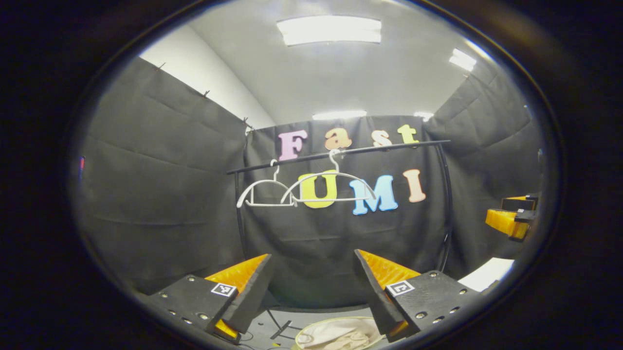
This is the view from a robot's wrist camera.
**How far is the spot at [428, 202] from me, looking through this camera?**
Approximately 0.90 m.

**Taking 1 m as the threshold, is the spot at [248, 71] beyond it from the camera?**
Yes

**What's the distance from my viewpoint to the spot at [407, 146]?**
Close to 0.51 m.

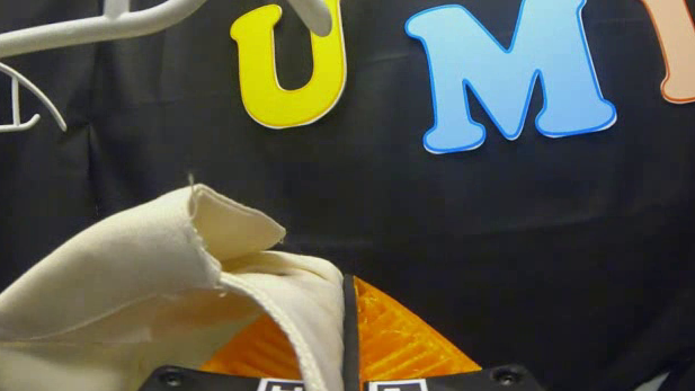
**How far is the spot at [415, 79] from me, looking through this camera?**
Approximately 0.57 m.

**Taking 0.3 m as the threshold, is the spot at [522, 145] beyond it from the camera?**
Yes

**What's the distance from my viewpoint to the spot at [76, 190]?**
Close to 0.72 m.

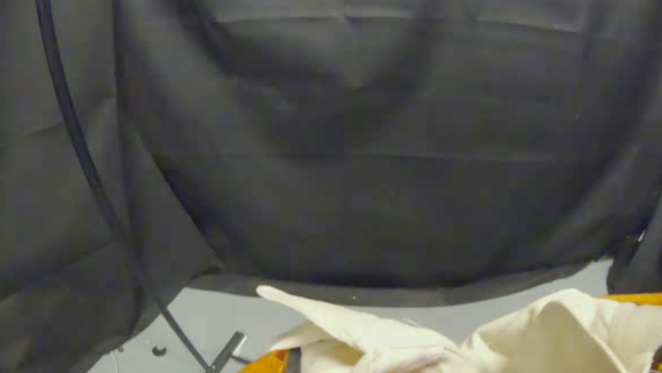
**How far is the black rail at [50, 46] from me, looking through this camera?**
Approximately 0.31 m.

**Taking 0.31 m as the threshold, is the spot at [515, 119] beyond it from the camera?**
Yes

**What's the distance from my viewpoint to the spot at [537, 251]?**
Close to 0.81 m.

